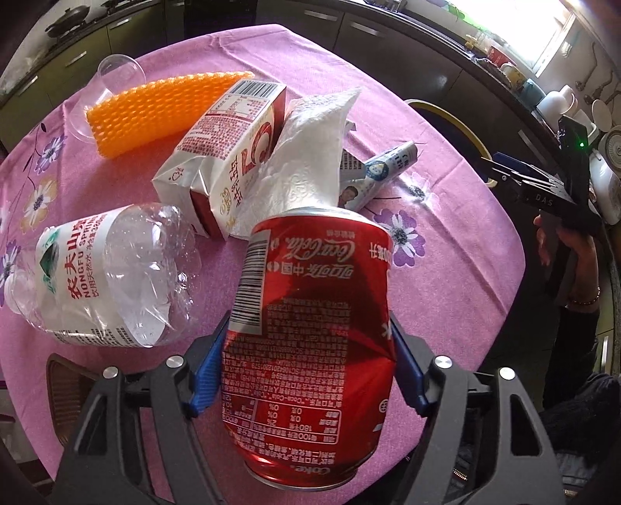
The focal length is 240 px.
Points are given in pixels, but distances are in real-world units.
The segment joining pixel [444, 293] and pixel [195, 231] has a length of 18.2 centimeters.
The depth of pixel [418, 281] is 16.0 centimeters.
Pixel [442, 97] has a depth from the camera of 52.1 centimeters.
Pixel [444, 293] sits 16.1 centimeters from the camera.
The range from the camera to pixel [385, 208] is 17.9 centimeters.
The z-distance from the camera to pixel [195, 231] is 13.7 centimeters.
